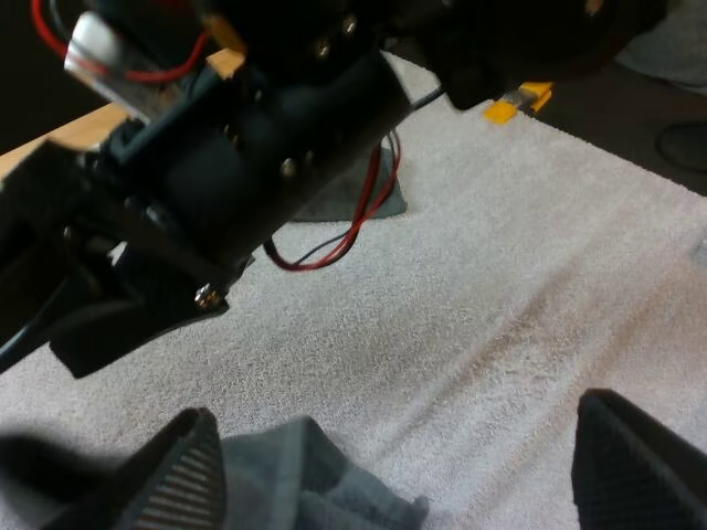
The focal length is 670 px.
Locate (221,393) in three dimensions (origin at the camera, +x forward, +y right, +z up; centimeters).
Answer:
(42.9, -9.2, -7.4)

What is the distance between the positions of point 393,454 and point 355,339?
0.088 meters

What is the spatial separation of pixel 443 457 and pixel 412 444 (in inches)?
0.79

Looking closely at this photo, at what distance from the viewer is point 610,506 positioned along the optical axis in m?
0.092

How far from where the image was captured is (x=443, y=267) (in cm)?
51.7

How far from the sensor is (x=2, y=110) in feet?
2.002

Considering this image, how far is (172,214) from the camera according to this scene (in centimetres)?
22.3

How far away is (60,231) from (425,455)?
27.6cm

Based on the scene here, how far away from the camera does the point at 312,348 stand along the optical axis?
0.457 m

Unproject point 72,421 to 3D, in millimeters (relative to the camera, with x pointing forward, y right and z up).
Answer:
(408, -177, -87)

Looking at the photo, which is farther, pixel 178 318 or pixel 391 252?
pixel 391 252

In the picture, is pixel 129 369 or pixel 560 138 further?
pixel 560 138

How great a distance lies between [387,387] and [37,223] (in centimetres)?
28.3

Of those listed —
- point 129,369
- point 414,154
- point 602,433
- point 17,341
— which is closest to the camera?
point 602,433

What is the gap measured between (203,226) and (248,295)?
261mm

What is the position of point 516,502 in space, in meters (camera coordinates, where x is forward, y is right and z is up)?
(0.395, 0.087, -0.132)

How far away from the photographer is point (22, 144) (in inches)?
22.84

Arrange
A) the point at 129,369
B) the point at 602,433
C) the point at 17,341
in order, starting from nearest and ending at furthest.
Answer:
the point at 602,433
the point at 17,341
the point at 129,369

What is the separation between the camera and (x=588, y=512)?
0.328 feet

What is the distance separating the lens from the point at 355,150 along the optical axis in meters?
0.237

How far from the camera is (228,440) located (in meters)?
0.408

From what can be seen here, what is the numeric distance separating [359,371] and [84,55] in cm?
27.1

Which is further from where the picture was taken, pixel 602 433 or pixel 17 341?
pixel 17 341
